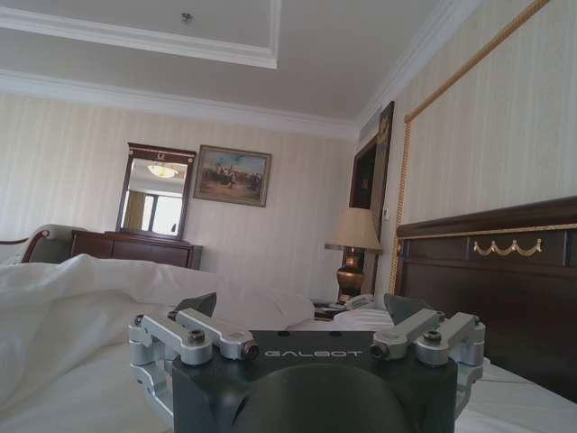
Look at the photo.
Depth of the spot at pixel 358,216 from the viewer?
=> 257.7 cm
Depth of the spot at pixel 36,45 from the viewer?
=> 313.7 cm
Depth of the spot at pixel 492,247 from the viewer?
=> 128.4 cm
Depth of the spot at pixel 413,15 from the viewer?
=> 219.8 cm
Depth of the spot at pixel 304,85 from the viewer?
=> 329.2 cm
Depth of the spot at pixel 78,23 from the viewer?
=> 288.5 cm
